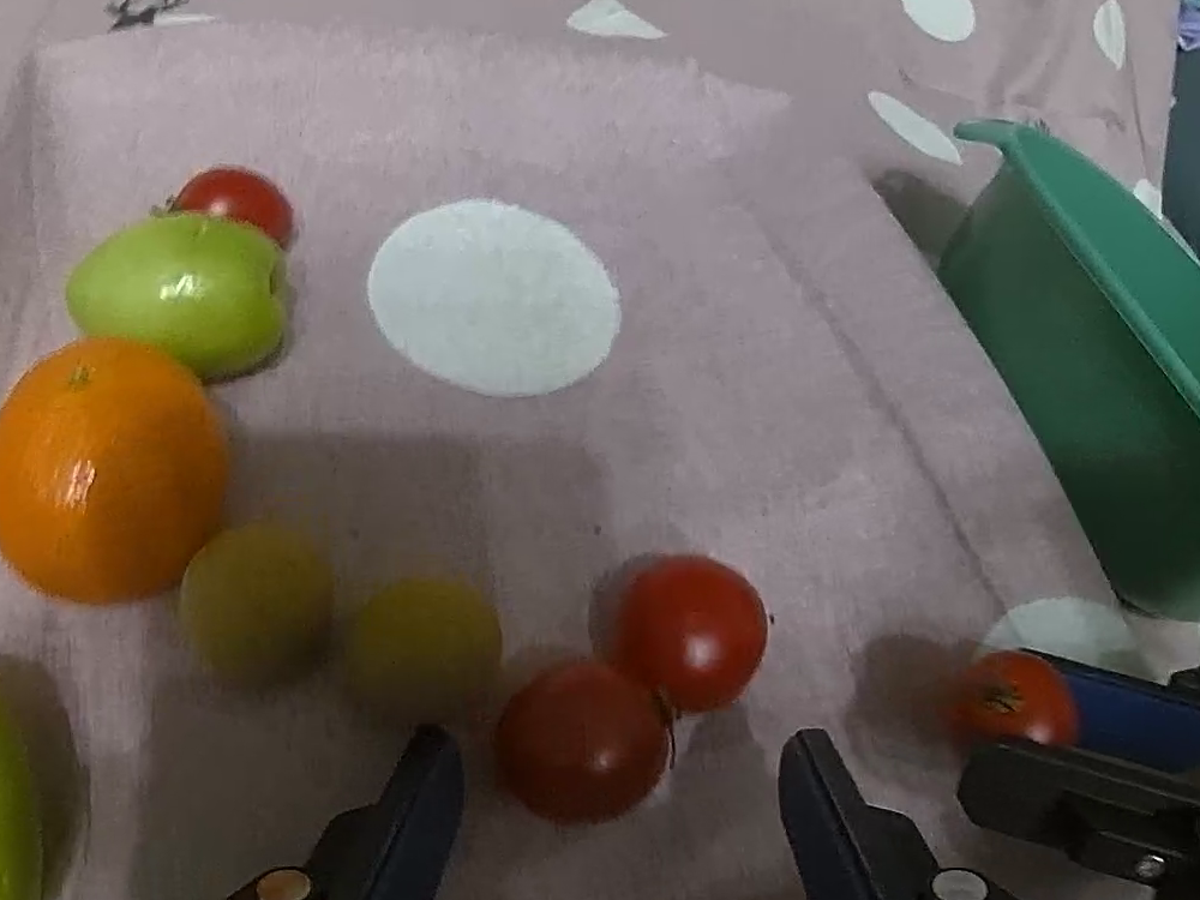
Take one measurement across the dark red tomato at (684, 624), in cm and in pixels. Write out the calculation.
Actual size ≈ 2.8 cm
Edges: (631, 583), (752, 677)
Size in the image = sqrt((752 - 631)^2 + (677 - 583)^2) = 153 px
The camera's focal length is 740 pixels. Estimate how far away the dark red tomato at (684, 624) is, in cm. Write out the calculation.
Depth = focal length * actual size / size in the image = 740 * 2.8 / 153 = 13.5 cm
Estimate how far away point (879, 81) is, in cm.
38.9
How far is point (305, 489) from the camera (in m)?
0.140
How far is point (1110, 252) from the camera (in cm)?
27.3
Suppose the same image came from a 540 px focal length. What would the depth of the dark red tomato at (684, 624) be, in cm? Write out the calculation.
Depth = focal length * actual size / size in the image = 540 * 2.8 / 153 = 9.9 cm
